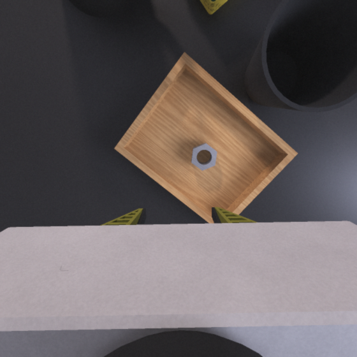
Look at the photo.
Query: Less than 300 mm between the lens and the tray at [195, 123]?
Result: yes
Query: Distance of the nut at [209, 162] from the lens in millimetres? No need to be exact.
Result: 228 mm
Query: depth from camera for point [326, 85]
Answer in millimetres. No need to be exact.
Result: 173 mm
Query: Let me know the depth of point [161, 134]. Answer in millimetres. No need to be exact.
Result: 235 mm
